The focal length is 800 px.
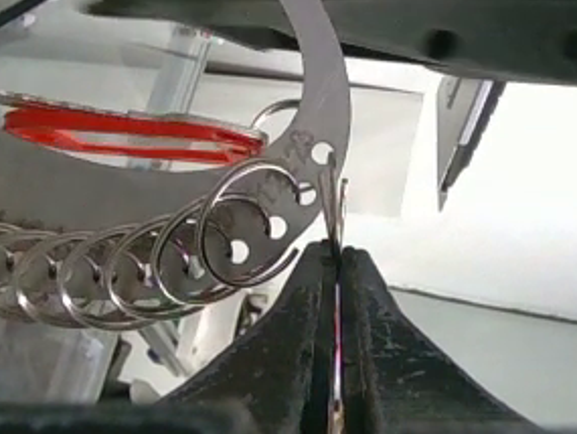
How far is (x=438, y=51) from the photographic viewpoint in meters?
0.190

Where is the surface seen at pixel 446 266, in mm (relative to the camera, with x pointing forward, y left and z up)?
(2258, -451, -140)

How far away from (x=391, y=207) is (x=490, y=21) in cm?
177.8

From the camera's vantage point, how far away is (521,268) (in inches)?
84.78

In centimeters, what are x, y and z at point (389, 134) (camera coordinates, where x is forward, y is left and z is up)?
(160.3, -20.7, 16.7)

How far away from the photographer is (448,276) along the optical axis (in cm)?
233.6

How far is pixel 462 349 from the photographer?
2.686 metres

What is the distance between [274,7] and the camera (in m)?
0.178

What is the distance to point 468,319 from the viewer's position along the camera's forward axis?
2.695 meters

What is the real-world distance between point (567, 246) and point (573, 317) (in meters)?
0.610

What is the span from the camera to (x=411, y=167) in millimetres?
1724

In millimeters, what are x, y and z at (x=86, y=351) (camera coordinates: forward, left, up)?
(836, 204, -135)

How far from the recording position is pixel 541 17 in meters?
0.184

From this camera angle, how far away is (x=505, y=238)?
1.971 m
